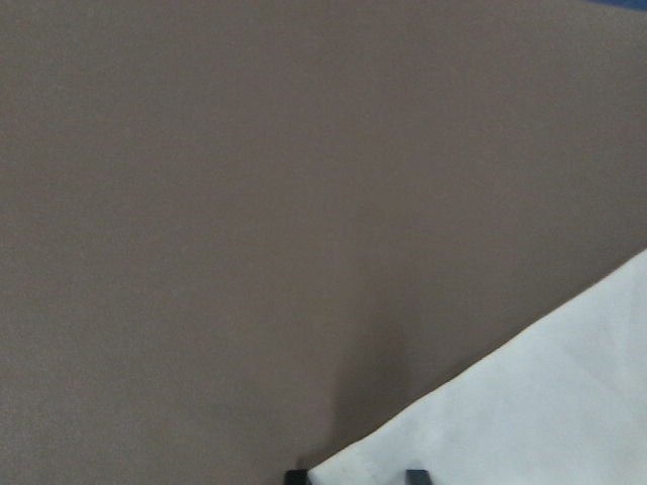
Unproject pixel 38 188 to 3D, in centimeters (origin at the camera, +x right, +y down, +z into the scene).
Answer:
(-9.1, -1.8, 15.0)

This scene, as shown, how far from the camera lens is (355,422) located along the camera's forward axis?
0.152 meters

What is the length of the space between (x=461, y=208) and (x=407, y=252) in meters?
0.022

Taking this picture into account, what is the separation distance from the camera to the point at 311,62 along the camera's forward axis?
0.490 ft

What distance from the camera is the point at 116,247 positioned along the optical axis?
0.150 meters

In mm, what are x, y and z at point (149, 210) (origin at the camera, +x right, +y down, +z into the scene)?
(-56, -11, 150)

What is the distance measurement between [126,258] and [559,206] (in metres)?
0.140

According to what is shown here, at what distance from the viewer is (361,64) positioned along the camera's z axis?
150 millimetres

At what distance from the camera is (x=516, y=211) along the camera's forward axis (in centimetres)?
15.1

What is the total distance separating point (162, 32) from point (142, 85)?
18mm

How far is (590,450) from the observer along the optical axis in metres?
0.152

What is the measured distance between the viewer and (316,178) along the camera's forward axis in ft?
0.493

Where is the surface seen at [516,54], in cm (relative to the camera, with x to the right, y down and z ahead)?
(6.1, -6.1, 15.0)

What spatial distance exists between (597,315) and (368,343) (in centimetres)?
7.4

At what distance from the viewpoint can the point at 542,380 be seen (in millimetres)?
151

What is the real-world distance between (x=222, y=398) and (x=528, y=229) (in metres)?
0.112

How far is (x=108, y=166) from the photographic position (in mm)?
150

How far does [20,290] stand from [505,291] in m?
0.156
